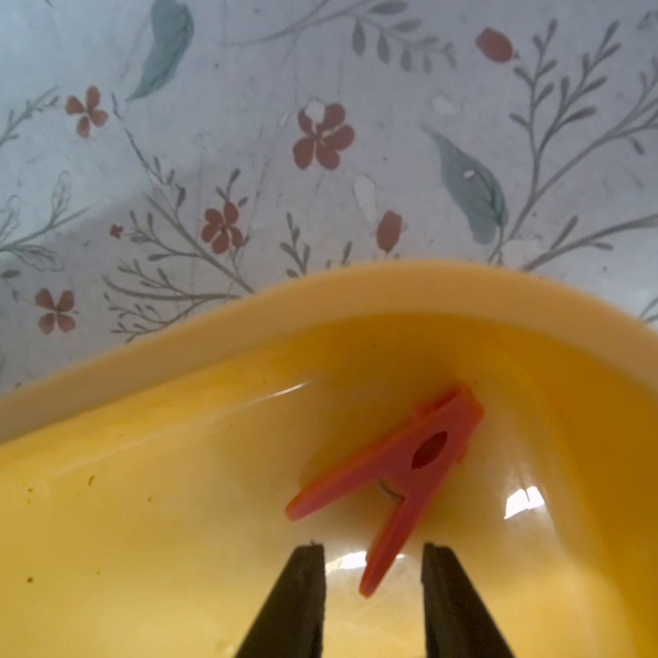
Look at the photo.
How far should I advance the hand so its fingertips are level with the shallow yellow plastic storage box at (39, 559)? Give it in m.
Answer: 0.025 m
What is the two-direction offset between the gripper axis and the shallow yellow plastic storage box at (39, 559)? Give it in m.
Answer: 0.106 m left, 0.030 m down
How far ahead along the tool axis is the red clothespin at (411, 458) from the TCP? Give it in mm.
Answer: 23 mm
